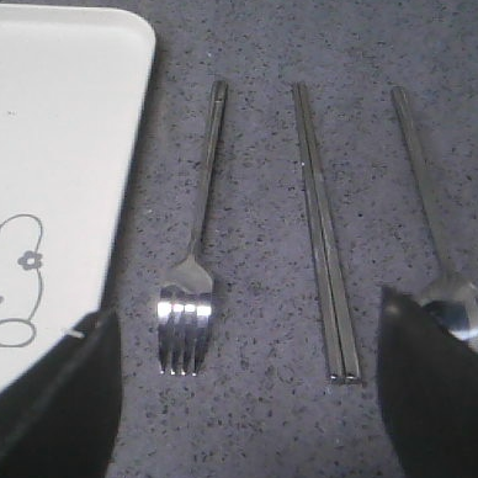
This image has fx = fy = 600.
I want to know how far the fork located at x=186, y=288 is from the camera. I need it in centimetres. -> 29.1 cm
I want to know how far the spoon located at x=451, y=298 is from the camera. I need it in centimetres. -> 28.9 cm
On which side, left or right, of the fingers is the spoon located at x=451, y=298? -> Right
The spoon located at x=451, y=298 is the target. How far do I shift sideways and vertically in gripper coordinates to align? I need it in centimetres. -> 9.6 cm right and 8.1 cm down
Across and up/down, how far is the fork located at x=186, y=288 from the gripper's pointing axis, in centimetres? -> 3.0 cm left and 7.8 cm down
